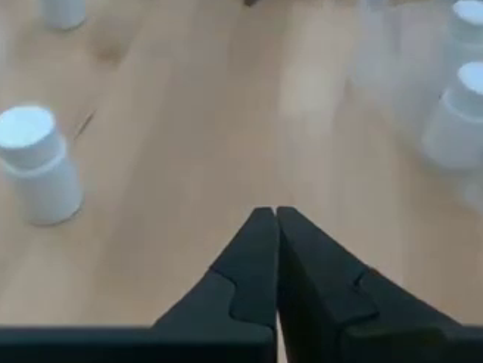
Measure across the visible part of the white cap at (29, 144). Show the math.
Real size ≈ 3.8 cm
Endpoints: (13, 108), (39, 165)
Size in the image = sqrt((39 - 13)^2 + (165 - 108)^2) = 63 px
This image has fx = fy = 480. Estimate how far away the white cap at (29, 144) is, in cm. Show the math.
Distance = focal length * real size / size in the image = 480 * 3.8 / 63 = 29.0 cm
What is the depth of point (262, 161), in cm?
35.3
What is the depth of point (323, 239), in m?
0.089
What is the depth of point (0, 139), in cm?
26.3
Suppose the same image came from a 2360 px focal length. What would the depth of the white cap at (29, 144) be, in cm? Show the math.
Distance = focal length * real size / size in the image = 2360 * 3.8 / 63 = 142.3 cm
